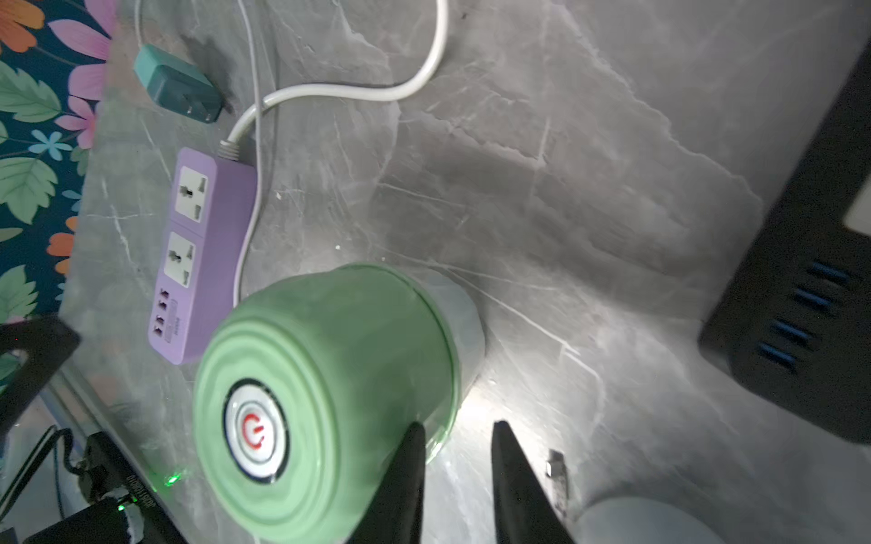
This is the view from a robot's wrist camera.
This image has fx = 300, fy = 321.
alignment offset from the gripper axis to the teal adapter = Left by 8 in, up by 4 in.
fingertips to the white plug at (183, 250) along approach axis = 6 in.
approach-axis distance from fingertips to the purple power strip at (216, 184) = 6 in.
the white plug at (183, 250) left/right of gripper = Left.
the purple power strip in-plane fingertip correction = Left by 7 in, up by 1 in.
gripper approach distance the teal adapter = 8 in.
